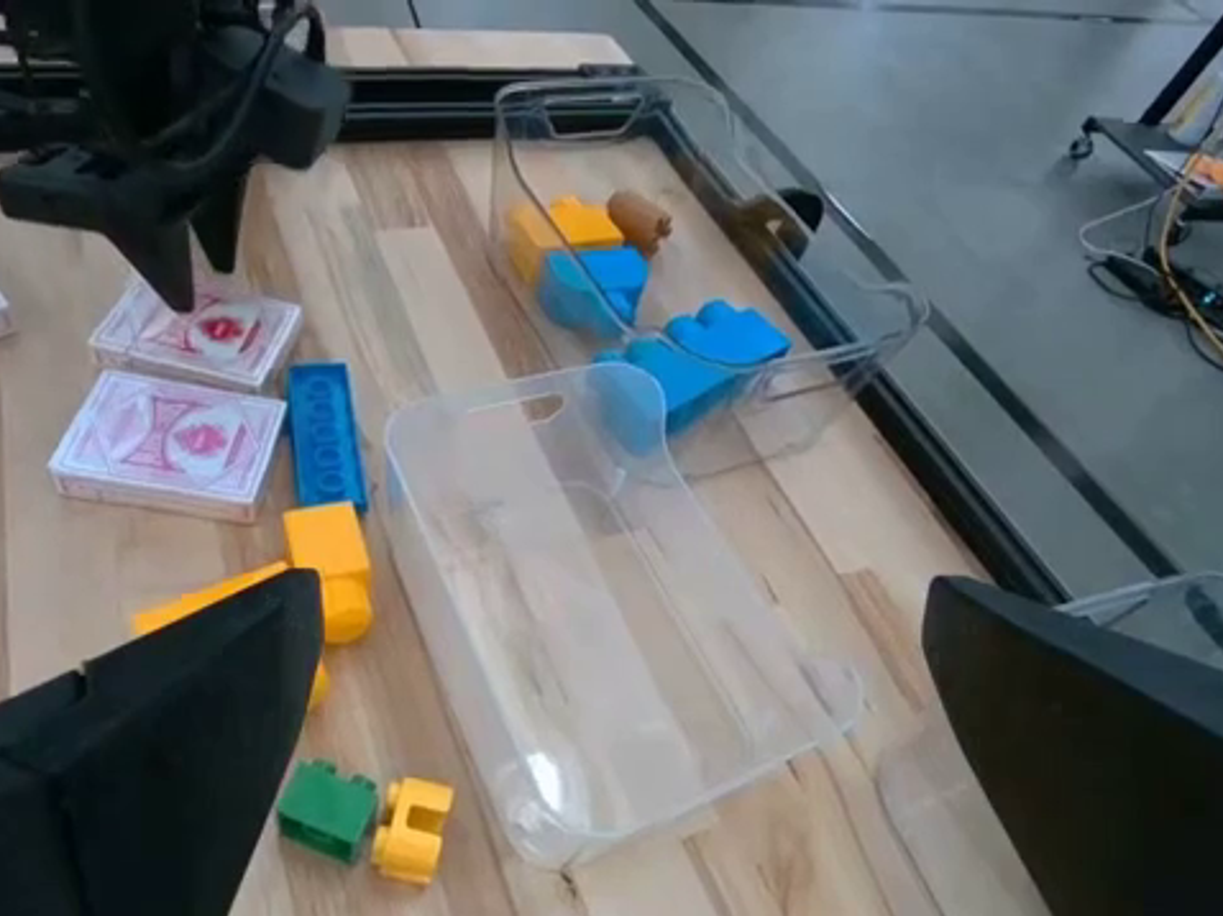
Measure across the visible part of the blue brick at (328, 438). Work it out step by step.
Real span ≈ 3.2 cm
Opposite edges: (291, 442), (355, 436)
Span in the image = √((355 - 291)² + (442 - 436)²) = 64 px
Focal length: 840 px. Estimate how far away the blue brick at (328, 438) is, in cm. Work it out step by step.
Distance from the camera = focal length × real span / span in the image = 840 × 3.2 / 64 = 42.0 cm
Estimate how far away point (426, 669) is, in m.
0.376
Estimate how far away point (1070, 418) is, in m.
2.080
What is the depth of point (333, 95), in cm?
36.9
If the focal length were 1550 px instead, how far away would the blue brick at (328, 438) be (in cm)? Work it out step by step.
Distance from the camera = focal length × real span / span in the image = 1550 × 3.2 / 64 = 77.5 cm
